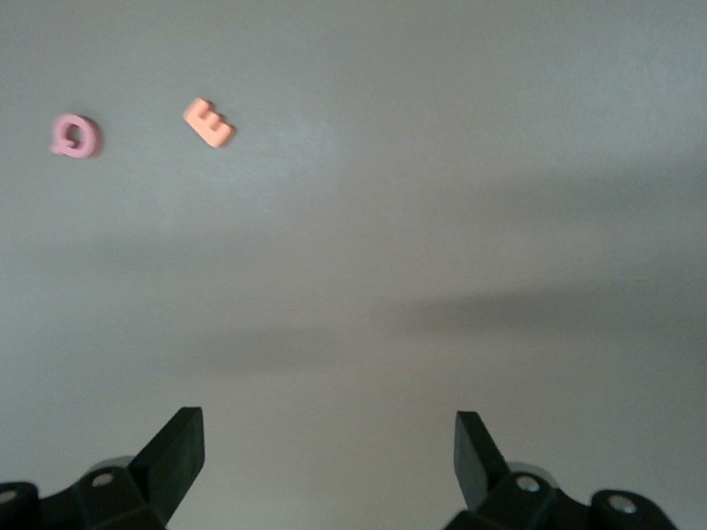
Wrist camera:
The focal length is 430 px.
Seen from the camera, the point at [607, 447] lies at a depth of 33 cm.
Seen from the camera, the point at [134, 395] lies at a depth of 38 cm.
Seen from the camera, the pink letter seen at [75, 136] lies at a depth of 33 cm.
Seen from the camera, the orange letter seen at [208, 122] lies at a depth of 31 cm.
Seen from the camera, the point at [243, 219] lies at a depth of 33 cm.
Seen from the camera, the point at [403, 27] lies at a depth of 28 cm.
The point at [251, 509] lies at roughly 39 cm from the camera.
